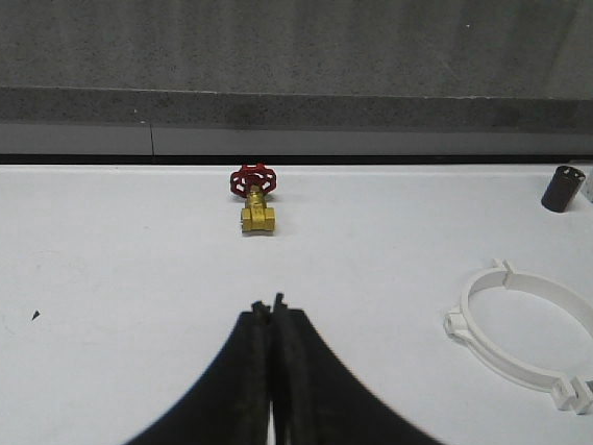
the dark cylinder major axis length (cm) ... 5.1
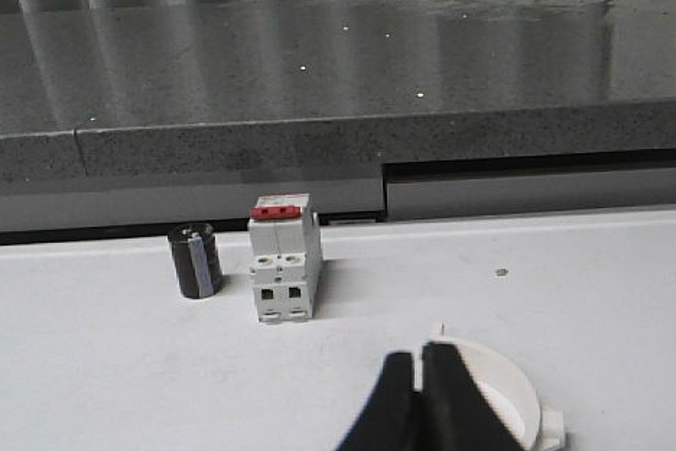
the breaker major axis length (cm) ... 8.0
